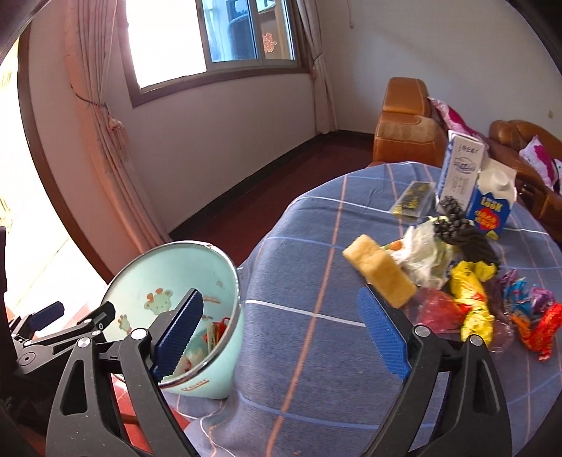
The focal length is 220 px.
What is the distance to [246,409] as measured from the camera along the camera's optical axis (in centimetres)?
12.6

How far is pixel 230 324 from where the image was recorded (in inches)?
7.74

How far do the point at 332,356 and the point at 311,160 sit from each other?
6.777 ft

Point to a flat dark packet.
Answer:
(414, 197)

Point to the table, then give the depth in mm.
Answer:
(316,352), 155 mm

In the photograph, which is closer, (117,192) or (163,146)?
(117,192)

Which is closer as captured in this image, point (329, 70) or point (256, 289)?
point (256, 289)

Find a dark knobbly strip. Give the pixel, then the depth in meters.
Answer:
[464,235], 0.139 meters

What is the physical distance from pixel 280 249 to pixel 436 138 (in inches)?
42.27

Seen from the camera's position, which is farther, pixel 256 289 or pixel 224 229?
pixel 224 229

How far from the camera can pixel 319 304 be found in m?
0.193

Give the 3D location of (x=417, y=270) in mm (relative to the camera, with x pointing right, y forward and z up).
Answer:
(134, 175, -38)

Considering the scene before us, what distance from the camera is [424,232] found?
0.596 ft

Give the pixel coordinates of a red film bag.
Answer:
(436, 311)

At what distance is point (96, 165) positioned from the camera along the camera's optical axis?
0.658m

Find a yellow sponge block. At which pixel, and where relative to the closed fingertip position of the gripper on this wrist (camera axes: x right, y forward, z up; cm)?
(379, 272), offset (9.2, 5.3, -0.2)

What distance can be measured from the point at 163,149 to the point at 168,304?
955mm

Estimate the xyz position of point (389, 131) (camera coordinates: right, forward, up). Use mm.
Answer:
(553, 895, 491)

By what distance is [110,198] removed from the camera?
29.84 inches

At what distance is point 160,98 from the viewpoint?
0.859 metres

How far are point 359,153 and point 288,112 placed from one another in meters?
0.877

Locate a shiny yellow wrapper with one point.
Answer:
[471,298]

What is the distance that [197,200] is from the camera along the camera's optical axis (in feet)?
4.281
